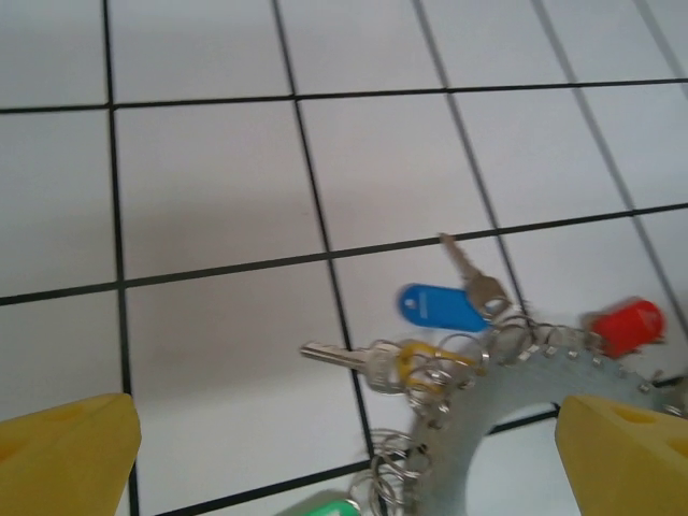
[INFO] the silver key at [486, 295] left/right of gripper: right
[INFO] the red tag at [634, 325] L/R of the fingertips: right
[INFO] approach-axis distance from the gripper tips to the silver key at [486, 295]: 128 mm
[INFO] L/R offset from the fingertips to the blue tag at [426, 305]: right: 41 mm
